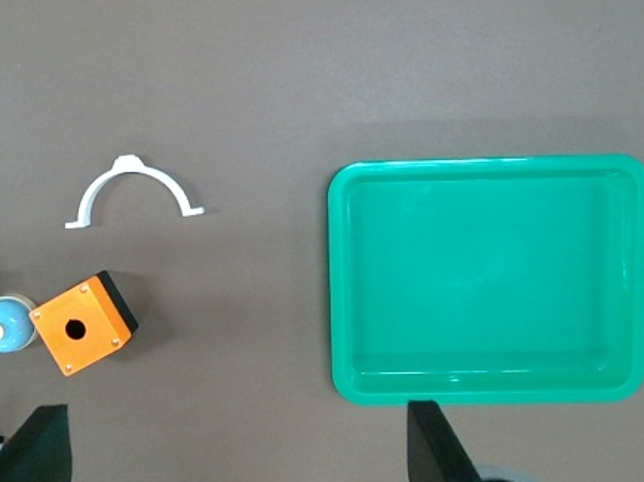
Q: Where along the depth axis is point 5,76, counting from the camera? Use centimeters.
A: 59.1 cm
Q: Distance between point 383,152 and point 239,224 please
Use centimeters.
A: 17.5 cm
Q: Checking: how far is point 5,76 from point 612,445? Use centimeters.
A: 79.2 cm
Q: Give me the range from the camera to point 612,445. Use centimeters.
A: 68.5 cm
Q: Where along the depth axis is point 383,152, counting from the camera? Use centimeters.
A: 62.1 cm
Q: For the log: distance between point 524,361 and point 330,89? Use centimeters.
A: 36.9 cm
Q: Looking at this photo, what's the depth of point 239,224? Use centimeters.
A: 62.8 cm
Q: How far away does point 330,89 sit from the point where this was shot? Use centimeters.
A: 60.7 cm
